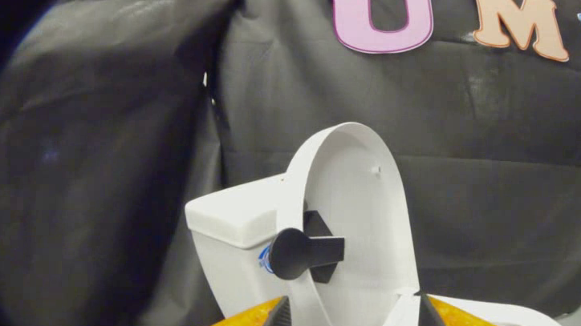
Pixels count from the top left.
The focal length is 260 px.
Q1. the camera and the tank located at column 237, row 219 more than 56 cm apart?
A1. No

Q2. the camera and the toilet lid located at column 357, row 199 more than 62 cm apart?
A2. No

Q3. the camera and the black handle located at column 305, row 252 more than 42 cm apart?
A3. No

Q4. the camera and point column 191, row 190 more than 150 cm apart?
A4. No

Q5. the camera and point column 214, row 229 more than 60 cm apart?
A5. No

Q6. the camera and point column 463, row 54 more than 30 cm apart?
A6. Yes

